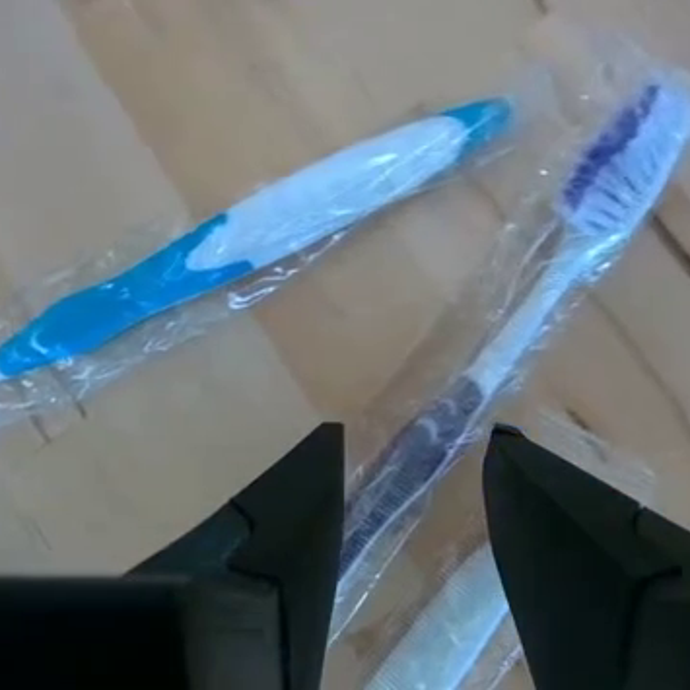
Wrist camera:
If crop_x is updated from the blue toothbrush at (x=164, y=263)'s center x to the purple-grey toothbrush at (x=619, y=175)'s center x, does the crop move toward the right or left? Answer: Right
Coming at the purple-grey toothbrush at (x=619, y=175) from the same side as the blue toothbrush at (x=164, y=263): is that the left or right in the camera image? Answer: Left
